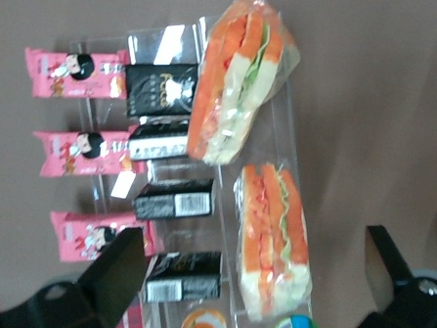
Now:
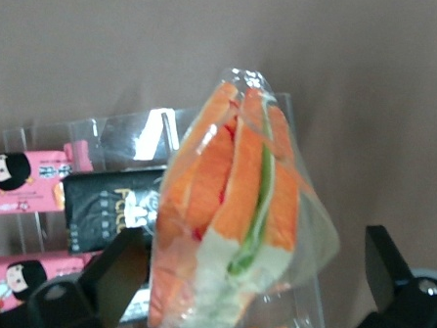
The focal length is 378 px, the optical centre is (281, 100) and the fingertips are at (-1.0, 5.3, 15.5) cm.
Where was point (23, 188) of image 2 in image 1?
[89, 79]
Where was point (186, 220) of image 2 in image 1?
[220, 56]
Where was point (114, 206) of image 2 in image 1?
[159, 85]
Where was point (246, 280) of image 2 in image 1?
[252, 92]
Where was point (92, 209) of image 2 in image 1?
[144, 86]
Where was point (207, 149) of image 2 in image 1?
[232, 24]
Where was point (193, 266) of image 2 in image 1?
[221, 88]
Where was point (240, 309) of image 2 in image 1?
[245, 125]
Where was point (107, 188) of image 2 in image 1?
[154, 73]
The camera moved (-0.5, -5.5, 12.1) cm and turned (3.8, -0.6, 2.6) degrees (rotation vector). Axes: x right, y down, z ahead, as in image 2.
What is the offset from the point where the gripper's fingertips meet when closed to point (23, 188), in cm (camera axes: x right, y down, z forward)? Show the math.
In image 1: (89, 79)
Lens distortion: small
Without the rotation = (89, 79) rotated by (-3.8, 0.6, -2.6) degrees = (94, 113)
Shift in y = 113 - 188 = -75 px
Pixels from centre = 113 - 100 = 13 px
Depth = (focal length * move down - pixels from centre * move ahead) / shift = (378 * (-5.5) - 13 * 12.1) / (-75) = (-2079 - 157.3) / (-75) = -2236.3 / (-75) = 29.8 cm
Right of the camera: about -20.6 cm
Down from the camera: about 7.1 cm
From the fingertips = (right, down, depth) - fingertips = (-20.6, 7.1, 29.8) - (-1.0, 5.3, 15.5) = (-19.6, 1.8, 14.3) cm
Would the fingertips close on that exact spot? no
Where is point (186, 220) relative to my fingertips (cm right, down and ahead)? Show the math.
In image 1: (220, 56)
Lens distortion: small
Without the rotation = (220, 56) rotated by (-3.8, 0.6, -2.6) degrees = (223, 84)
Shift in y = 84 - 220 = -136 px
Pixels from centre = 84 - 100 = -16 px
Depth = (focal length * move down - pixels from centre * move ahead) / shift = (378 * (-5.5) - (-16) * 12.1) / (-136) = (-2079 - (-193.6)) / (-136) = -1885.4 / (-136) = 13.9 cm
Right of the camera = (x - centre x) * depth / focal length = (186 - 281) * 13.9 / 378 = -3.5 cm
Down from the camera = (y - centre y) * depth / focal length = (220 - 100) * 13.9 / 378 = 4.4 cm
From the fingertips = (right, down, depth) - fingertips = (-3.5, 4.4, 13.9) - (-1.0, 5.3, 15.5) = (-2.5, -0.9, -1.6) cm
Would the fingertips close on that exact spot? maybe
